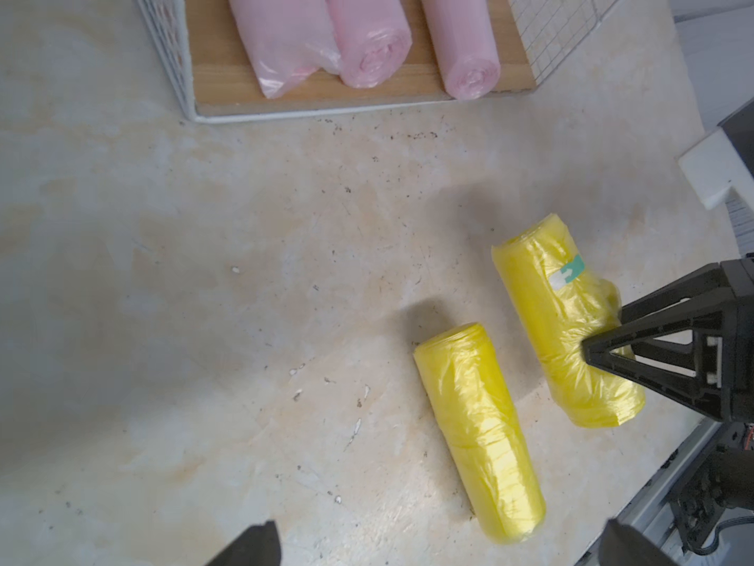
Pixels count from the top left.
> How much reach is still needed along the approach axis to get level with the labelled yellow roll at (558, 317) in inches?
5.6
> so is the labelled yellow roll at (558, 317) left of the tool tip or what
Nope.
